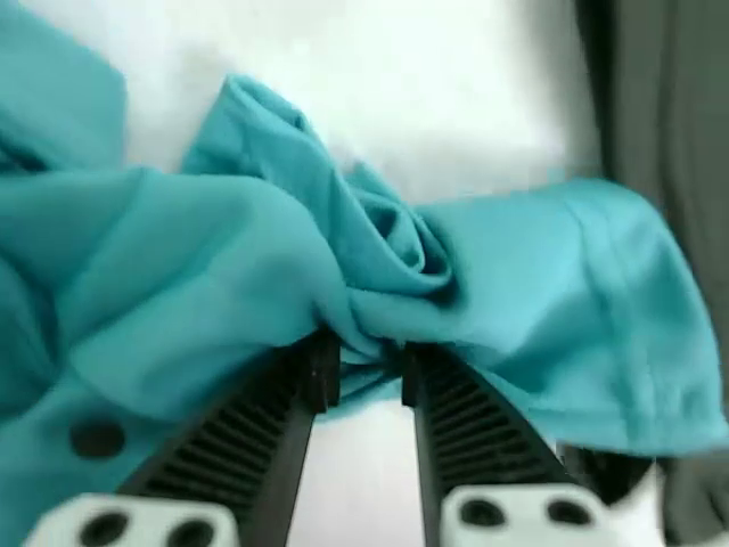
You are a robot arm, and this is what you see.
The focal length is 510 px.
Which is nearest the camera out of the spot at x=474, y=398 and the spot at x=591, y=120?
the spot at x=474, y=398
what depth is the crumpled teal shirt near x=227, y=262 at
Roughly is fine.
0.11 m
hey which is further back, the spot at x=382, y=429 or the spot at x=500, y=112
the spot at x=382, y=429
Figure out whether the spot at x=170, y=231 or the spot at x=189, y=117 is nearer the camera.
the spot at x=170, y=231
